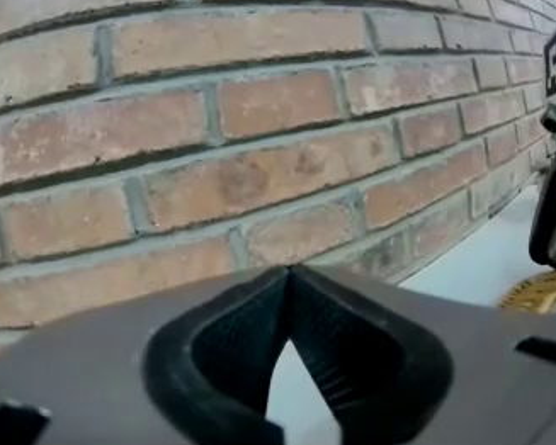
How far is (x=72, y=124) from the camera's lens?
0.483ft

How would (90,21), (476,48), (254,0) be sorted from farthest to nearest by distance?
(476,48), (254,0), (90,21)

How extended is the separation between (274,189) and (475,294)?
226 mm

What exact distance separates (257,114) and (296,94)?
39 mm

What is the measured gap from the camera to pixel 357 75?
20.5 centimetres

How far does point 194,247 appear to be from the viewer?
7.90 inches

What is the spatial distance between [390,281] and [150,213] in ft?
0.809

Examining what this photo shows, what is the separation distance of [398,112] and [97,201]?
0.281 m

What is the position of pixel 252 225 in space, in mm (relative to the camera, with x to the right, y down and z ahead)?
(-20, 2, 211)

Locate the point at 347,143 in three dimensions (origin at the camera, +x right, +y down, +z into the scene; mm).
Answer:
(64, -69, 219)

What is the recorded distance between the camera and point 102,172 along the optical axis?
0.539 feet

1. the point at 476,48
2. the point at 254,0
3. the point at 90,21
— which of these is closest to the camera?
the point at 90,21

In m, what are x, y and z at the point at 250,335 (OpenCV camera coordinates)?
(-0.009, 0.038, 0.088)

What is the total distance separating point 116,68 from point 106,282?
0.534 ft

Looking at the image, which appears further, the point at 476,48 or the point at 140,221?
the point at 476,48

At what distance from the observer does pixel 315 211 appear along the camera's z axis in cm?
22.6

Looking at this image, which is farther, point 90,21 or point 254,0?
point 254,0

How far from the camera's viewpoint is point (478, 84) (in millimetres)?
266

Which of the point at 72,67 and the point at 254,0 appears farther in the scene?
the point at 254,0

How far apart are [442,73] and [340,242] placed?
23.7 centimetres

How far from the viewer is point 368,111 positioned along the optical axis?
217 mm

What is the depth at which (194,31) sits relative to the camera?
15.3 cm

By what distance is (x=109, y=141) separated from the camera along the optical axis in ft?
0.523
